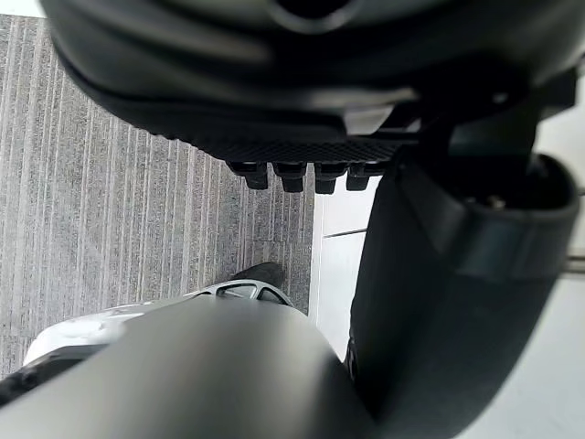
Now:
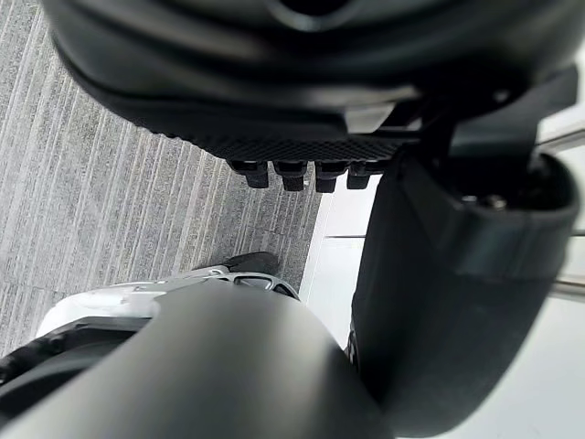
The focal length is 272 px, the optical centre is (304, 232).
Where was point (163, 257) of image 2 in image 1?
[168, 286]
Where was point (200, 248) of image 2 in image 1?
[203, 270]
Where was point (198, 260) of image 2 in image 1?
[203, 282]
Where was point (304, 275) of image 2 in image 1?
[312, 279]
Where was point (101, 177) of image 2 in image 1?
[96, 219]
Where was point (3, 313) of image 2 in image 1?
hidden
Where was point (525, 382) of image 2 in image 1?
[533, 368]
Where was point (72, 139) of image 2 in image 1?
[61, 187]
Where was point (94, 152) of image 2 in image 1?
[84, 195]
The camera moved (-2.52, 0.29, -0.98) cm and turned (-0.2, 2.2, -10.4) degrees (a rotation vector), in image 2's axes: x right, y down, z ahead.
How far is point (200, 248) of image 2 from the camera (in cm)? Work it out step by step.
In image 1: (203, 270)
Lens distortion: small
Corrected for the turn = (203, 270) rotated by (0.2, -2.2, 10.4) degrees = (186, 250)
Parallax in x = 186 - 200 = -14 px
Pixels from centre = 186 - 304 = -118 px
Depth = (focal length * move right - pixels from centre * move ahead) / parallax = (272 * (-2.52) - (-118) * (-0.98)) / (-14) = (-685.44 - 115.64) / (-14) = -801.08 / (-14) = 57.2 cm
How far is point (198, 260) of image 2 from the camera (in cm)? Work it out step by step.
In image 1: (203, 282)
Lens distortion: small
Corrected for the turn = (203, 282) rotated by (0.2, -2.2, 10.4) degrees = (184, 262)
Parallax in x = 184 - 198 = -14 px
Pixels from centre = 184 - 304 = -120 px
Depth = (focal length * move right - pixels from centre * move ahead) / parallax = (272 * (-2.52) - (-120) * (-0.98)) / (-14) = (-685.44 - 117.6) / (-14) = -803.04 / (-14) = 57.4 cm
